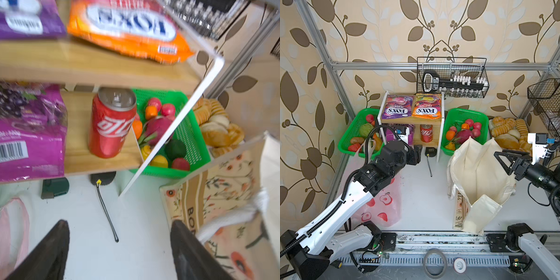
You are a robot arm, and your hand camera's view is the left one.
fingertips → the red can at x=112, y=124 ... 5 inches
